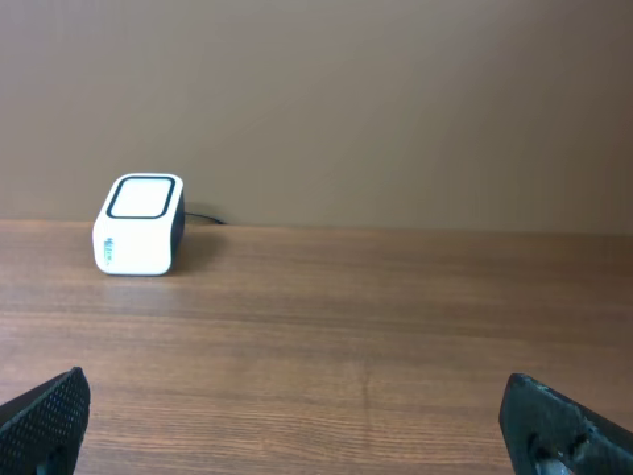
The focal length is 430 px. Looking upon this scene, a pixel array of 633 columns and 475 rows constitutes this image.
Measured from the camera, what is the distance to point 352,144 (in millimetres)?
602

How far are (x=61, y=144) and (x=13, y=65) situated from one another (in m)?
0.112

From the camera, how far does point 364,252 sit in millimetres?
579

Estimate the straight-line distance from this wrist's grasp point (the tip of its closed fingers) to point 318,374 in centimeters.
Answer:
28.2

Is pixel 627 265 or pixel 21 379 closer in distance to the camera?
pixel 21 379

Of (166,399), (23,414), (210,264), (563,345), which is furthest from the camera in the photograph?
(210,264)

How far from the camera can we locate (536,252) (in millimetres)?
600

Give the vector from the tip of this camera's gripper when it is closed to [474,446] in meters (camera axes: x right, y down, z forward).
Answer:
(0.116, 0.114, 0.213)

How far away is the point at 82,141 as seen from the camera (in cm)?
58.5

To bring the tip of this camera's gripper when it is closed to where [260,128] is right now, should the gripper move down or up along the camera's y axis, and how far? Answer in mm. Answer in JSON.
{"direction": "up", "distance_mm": 185}

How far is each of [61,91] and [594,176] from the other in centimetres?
75.6

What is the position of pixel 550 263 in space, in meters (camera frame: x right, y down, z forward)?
(0.308, 0.034, 0.577)

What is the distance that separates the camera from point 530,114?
1.947 feet

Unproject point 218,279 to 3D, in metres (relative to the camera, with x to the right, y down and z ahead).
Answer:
(-0.115, 0.049, 0.496)

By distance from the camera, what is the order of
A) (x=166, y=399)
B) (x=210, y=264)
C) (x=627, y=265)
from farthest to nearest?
(x=627, y=265) > (x=210, y=264) > (x=166, y=399)

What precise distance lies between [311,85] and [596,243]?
0.473 m

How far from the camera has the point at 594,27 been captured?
21.73 inches

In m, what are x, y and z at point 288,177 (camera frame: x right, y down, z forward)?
(-0.042, -0.086, 0.618)

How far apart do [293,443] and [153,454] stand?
0.314 feet

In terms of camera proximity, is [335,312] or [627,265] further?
[627,265]

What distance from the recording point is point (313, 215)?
644 millimetres

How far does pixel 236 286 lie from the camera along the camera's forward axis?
1.584 feet

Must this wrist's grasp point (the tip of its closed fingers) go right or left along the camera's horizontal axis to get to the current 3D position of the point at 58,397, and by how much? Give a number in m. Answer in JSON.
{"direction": "left", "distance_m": 0.046}

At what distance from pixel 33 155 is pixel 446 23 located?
1.936 ft

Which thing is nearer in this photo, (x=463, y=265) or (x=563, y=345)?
(x=563, y=345)

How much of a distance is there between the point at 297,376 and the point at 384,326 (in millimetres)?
113

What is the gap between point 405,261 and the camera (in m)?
0.560
